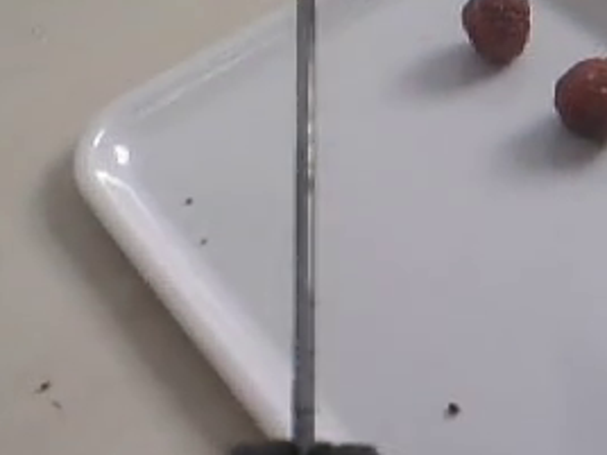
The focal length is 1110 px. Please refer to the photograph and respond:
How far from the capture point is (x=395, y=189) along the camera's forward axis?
34.7 centimetres

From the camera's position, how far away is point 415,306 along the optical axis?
1.049 feet

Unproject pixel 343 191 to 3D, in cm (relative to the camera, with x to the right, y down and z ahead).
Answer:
(1.2, -1.1, 34.9)

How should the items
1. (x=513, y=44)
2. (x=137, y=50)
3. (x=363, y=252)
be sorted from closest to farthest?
(x=363, y=252)
(x=513, y=44)
(x=137, y=50)

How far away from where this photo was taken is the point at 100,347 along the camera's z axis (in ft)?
1.070

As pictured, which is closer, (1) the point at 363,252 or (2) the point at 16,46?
(1) the point at 363,252

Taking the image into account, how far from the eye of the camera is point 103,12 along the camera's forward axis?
418mm

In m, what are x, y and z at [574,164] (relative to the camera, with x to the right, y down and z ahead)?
(0.084, -0.020, 0.345)

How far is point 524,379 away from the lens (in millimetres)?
302

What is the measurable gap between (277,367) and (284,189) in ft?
0.216

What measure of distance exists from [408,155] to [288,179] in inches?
1.54

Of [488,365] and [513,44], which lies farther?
[513,44]

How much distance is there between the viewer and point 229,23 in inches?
15.98

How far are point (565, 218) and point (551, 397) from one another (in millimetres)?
61

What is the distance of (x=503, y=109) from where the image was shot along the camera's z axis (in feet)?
1.187

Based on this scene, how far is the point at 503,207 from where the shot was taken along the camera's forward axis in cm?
33.8

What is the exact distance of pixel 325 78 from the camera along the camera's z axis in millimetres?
380

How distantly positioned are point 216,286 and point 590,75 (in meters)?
0.130

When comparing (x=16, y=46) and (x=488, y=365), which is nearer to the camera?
(x=488, y=365)

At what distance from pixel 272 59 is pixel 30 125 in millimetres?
87

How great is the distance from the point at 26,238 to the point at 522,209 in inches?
6.12

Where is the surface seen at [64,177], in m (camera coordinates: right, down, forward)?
(-0.079, -0.017, 0.369)

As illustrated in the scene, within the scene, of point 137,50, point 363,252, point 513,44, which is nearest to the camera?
point 363,252
